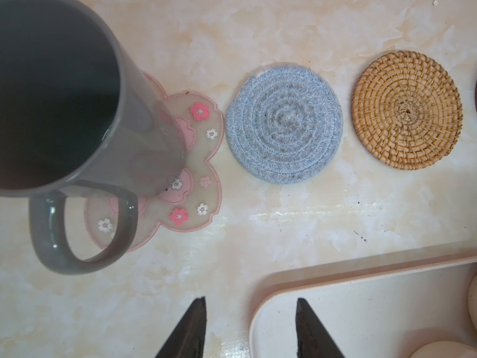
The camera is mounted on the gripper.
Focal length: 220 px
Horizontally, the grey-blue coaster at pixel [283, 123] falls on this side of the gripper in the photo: right
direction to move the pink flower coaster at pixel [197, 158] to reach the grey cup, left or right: left
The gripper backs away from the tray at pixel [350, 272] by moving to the left.
